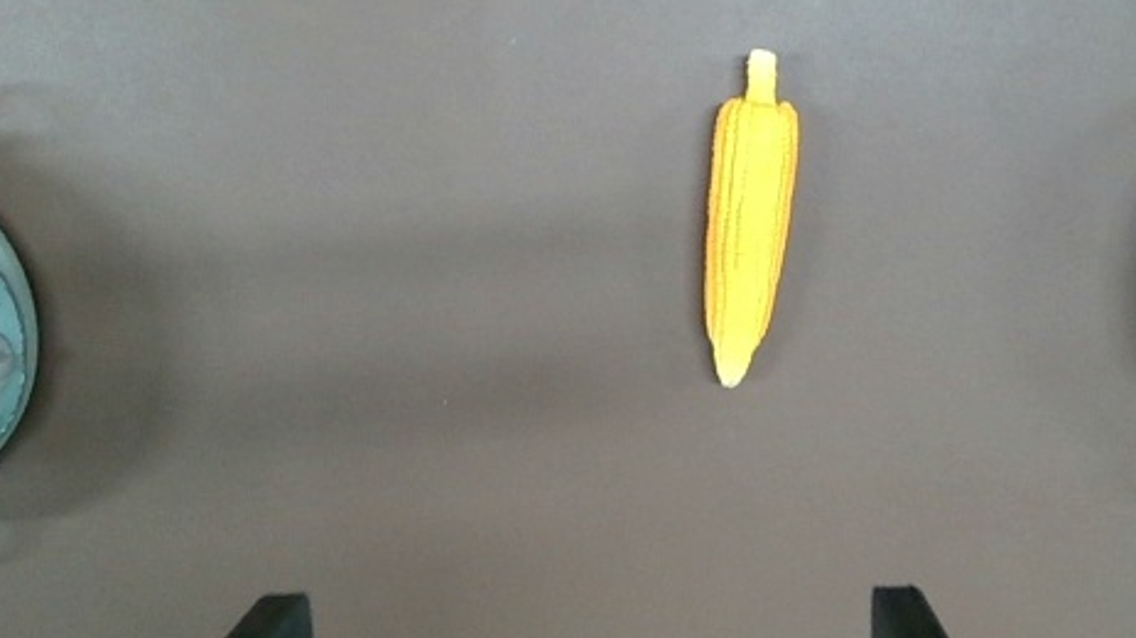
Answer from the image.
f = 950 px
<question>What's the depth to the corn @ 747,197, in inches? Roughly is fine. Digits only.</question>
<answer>23</answer>
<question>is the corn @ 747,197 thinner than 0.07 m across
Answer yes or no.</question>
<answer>Yes.</answer>
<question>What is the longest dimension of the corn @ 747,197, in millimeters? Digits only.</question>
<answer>212</answer>
